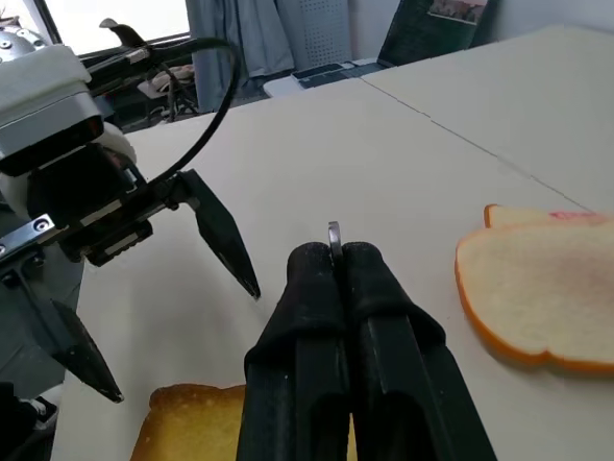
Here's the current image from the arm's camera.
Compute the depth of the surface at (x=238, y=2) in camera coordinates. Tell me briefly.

1179 mm.

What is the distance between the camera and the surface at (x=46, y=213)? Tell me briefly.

Maybe 172 mm.

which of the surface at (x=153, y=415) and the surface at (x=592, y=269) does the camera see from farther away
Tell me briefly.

The surface at (x=592, y=269) is farther.

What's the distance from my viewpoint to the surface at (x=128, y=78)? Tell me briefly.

It's 165 mm away.

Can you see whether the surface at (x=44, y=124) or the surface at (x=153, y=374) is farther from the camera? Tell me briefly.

The surface at (x=153, y=374) is the farther one.

